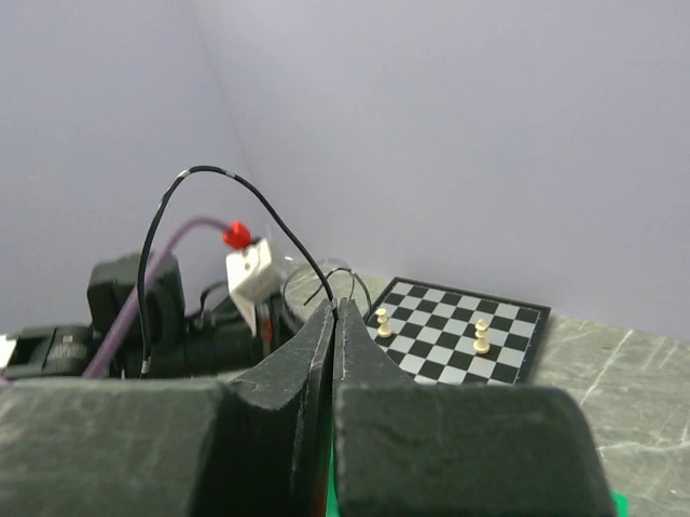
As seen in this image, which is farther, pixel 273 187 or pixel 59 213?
pixel 273 187

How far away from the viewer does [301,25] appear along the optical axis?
73.5cm

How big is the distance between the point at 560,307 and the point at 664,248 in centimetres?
19.8

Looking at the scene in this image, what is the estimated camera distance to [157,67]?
31.59 inches

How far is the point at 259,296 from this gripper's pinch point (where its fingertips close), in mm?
209

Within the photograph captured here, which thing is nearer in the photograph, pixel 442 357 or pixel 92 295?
pixel 92 295

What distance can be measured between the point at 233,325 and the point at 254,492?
1.173ft

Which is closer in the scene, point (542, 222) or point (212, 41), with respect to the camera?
point (542, 222)

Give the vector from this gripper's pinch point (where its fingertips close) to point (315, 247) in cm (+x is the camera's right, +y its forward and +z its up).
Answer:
(-8.7, 89.4, 4.1)

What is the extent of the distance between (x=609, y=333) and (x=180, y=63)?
3.088 ft

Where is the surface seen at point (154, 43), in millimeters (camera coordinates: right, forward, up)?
(-374, 792, 402)

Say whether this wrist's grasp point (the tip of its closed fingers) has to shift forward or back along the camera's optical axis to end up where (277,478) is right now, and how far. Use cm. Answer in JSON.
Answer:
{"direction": "back", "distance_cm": 9.4}

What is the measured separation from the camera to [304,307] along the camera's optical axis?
3.045 feet

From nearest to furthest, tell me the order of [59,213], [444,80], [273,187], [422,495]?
[422,495], [444,80], [59,213], [273,187]

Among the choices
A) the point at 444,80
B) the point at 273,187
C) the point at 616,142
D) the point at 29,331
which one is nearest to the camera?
the point at 29,331

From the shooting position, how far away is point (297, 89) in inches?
32.14

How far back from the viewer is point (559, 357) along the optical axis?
68.5 cm

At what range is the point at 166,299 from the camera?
1.129ft

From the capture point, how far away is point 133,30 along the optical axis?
0.754m

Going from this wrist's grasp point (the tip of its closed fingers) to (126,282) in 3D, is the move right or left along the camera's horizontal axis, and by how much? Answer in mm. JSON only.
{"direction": "left", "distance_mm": 170}

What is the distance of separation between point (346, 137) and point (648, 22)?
485 mm

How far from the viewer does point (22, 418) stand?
3.2cm

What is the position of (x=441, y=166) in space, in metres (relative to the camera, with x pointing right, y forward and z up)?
(0.154, 0.737, 0.157)

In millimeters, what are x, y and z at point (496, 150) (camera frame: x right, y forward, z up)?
(227, 669, 168)

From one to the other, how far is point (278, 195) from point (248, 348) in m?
0.681

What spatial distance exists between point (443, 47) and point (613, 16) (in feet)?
0.717

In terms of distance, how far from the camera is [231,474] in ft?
0.121
